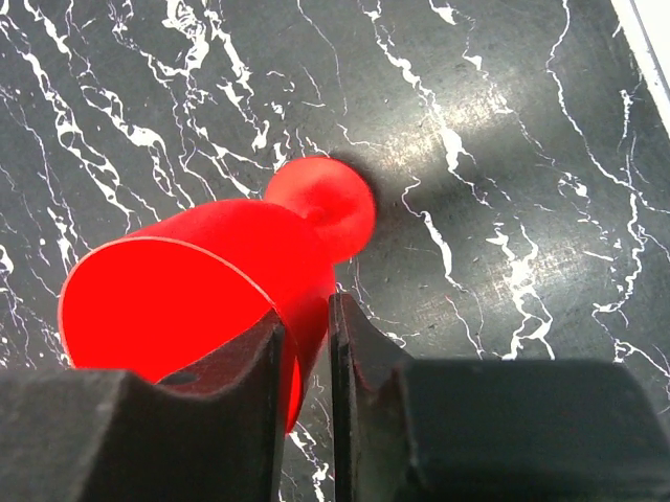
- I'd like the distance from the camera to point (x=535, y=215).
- That's 26.7 cm.
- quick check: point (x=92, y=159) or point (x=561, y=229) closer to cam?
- Point (x=561, y=229), I think.
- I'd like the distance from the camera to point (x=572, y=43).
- It's roughly 23.9 cm from the lens.
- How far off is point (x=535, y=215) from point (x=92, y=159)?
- I get 35.1 cm.
